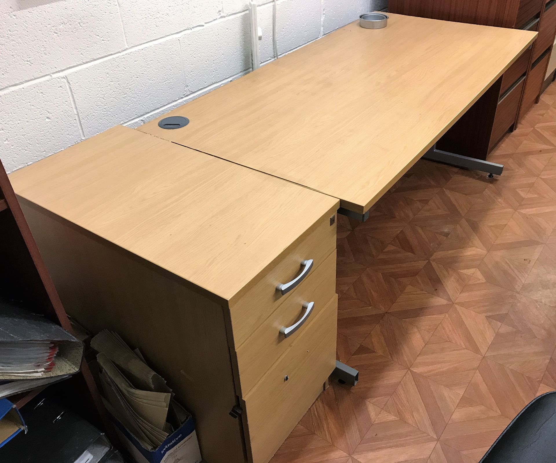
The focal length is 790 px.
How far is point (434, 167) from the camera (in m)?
4.29
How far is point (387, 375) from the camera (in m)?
3.00
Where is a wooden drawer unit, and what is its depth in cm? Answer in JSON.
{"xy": [285, 318], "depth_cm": 241.6}
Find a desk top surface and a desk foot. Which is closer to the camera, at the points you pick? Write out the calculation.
Desk top surface: pixel (349, 103), depth ≈ 292.5 cm
Desk foot: pixel (463, 162), depth ≈ 421.6 cm
Compare the depths: 292.5 < 421.6
Closer to the camera: desk top surface
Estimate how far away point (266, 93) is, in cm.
306.5
